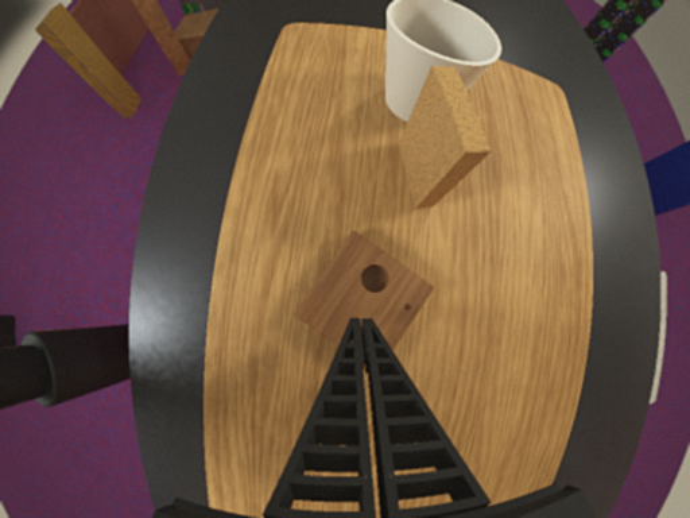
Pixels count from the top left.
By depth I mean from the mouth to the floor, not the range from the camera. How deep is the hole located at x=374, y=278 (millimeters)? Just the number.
12
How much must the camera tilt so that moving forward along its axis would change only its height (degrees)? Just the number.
8
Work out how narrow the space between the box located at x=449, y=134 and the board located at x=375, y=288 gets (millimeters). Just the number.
47
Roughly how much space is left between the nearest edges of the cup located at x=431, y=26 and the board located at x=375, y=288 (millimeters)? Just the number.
115
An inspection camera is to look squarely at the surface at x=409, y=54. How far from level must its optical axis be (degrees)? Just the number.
8
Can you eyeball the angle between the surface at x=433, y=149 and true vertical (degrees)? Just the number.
0
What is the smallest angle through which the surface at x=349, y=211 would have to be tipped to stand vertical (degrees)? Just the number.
90
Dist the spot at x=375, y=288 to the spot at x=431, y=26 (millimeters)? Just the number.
225
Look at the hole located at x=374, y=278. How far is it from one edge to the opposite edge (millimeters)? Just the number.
20
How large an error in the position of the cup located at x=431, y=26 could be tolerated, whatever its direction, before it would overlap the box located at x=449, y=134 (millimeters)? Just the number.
8
